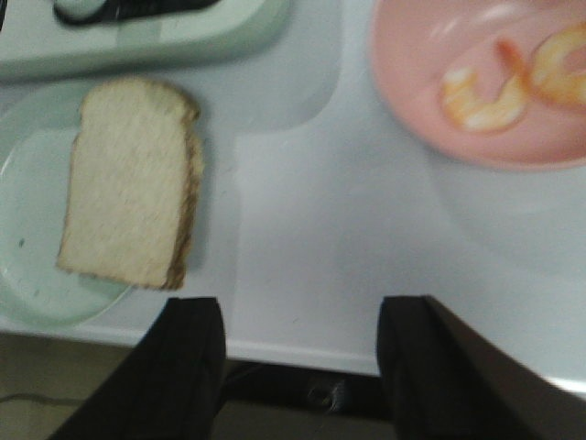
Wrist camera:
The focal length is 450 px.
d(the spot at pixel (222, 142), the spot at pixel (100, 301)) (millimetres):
142
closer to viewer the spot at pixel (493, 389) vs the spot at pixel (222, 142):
spot at pixel (493, 389)
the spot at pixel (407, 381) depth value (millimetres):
86
